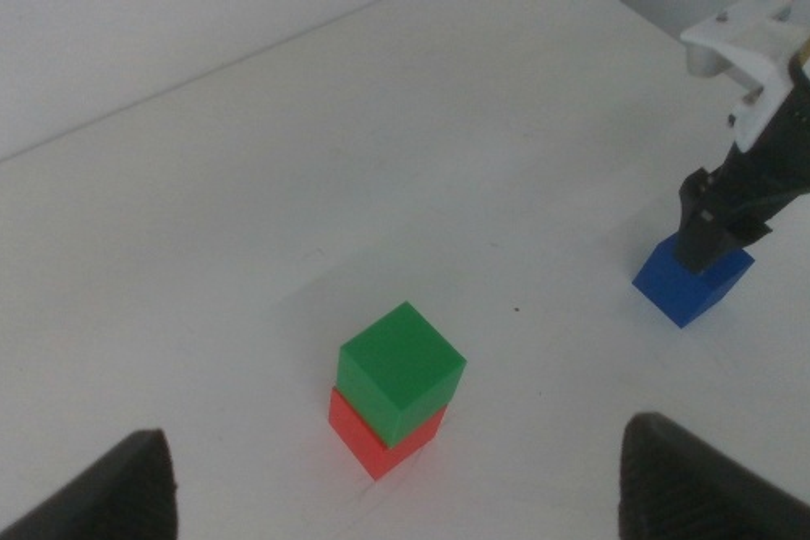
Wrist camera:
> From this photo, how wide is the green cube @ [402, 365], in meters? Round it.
0.06
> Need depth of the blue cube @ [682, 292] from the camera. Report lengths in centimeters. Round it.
54
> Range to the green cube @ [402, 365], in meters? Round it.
0.39
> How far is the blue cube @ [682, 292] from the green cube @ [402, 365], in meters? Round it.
0.26
